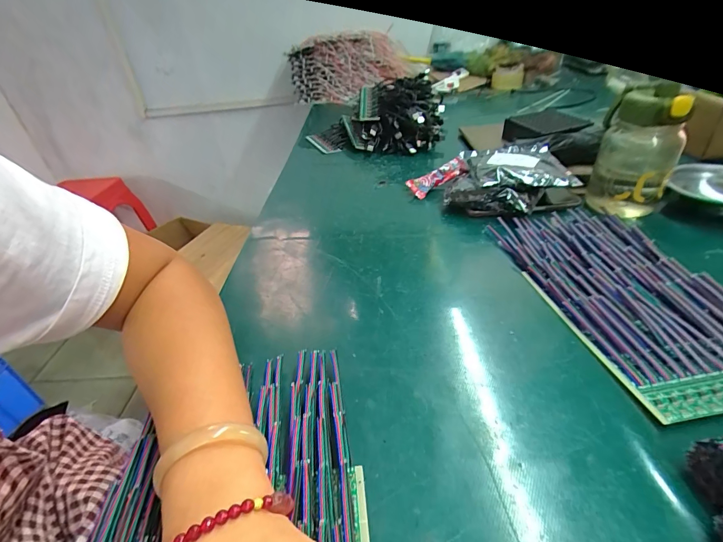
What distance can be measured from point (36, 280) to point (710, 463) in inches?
16.58

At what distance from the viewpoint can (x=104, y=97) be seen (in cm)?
137.9

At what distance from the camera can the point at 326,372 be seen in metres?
0.297

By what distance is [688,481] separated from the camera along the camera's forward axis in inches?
9.14

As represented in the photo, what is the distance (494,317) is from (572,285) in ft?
0.308

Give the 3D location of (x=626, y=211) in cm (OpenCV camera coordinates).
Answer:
(37.0, -8.3, 49.8)

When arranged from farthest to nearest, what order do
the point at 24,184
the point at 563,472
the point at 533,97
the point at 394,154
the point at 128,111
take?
the point at 128,111 → the point at 533,97 → the point at 394,154 → the point at 563,472 → the point at 24,184

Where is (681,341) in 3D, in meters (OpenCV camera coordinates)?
(0.283, 0.063, 0.316)

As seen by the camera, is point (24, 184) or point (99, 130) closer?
point (24, 184)

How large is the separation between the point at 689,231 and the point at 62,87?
6.300 ft

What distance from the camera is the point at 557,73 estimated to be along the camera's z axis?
1.176m

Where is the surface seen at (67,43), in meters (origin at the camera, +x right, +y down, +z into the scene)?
(-1.052, -0.815, 1.283)

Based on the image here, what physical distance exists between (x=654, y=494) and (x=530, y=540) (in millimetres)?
88

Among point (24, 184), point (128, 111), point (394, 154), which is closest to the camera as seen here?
point (24, 184)

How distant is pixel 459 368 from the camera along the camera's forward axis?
0.310 metres

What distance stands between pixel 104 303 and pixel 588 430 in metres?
0.359

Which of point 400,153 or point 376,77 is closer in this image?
point 400,153

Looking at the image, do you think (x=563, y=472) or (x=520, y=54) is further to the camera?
(x=520, y=54)

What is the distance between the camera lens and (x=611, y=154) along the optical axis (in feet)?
1.659

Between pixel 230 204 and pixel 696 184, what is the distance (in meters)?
1.592

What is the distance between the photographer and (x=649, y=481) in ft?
0.756

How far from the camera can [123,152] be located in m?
1.516

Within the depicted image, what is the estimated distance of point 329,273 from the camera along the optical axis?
0.432 m
